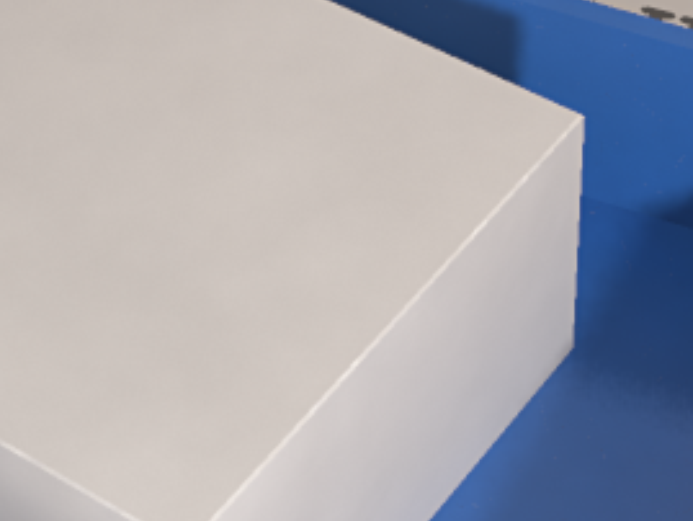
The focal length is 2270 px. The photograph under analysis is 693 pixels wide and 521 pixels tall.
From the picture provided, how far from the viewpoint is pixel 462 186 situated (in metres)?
0.573

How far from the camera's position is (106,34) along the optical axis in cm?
61.7

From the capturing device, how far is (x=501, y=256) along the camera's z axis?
583 millimetres

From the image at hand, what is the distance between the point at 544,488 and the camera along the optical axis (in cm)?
62.6

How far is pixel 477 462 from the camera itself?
2.077ft

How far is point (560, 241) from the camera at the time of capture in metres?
0.614
